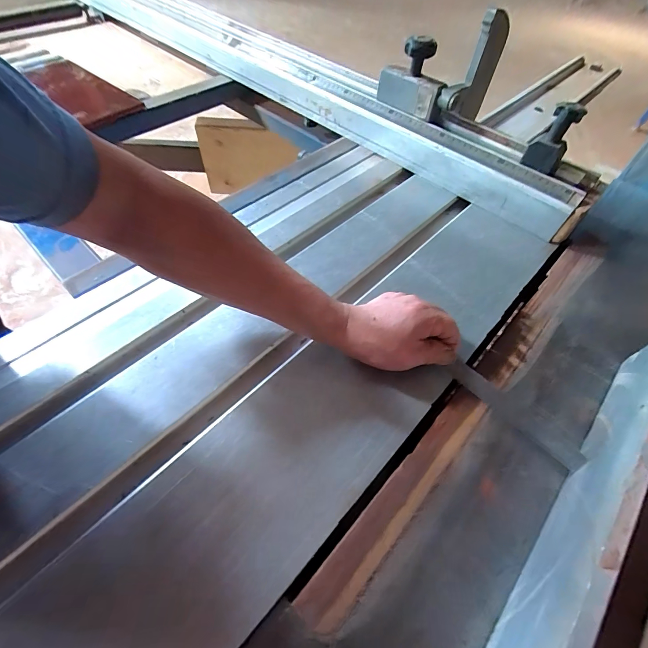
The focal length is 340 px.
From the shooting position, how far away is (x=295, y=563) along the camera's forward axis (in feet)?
0.860

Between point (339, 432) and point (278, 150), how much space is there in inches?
41.44

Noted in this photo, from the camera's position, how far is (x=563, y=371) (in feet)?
1.227

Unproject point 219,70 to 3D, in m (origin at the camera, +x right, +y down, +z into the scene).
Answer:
(-0.232, -0.563, 0.750)

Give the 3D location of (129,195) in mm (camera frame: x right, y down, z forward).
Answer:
(-150, -99, 260)

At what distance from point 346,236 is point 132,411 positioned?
0.341 meters

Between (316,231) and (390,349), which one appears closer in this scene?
(390,349)

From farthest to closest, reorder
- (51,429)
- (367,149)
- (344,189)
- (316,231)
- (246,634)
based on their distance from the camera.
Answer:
(367,149) > (344,189) > (316,231) > (51,429) > (246,634)

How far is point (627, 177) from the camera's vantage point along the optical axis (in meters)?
0.630

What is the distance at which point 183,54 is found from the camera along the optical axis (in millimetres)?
814

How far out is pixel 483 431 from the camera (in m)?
0.328

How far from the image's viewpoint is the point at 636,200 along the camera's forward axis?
0.595 m

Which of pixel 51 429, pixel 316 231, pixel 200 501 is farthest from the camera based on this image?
pixel 316 231

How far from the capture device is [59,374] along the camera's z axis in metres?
0.336

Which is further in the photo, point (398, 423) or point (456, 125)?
point (456, 125)

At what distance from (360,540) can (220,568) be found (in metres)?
0.110

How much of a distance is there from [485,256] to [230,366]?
37.3 cm

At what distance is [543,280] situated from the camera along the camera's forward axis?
45.2 centimetres

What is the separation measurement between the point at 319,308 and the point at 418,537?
0.686ft

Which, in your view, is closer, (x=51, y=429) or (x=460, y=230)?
(x=51, y=429)

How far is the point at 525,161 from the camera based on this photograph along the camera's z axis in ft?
1.607

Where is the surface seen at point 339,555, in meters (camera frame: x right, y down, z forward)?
(0.013, 0.183, 0.266)

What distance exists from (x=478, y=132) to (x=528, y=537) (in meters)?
0.554
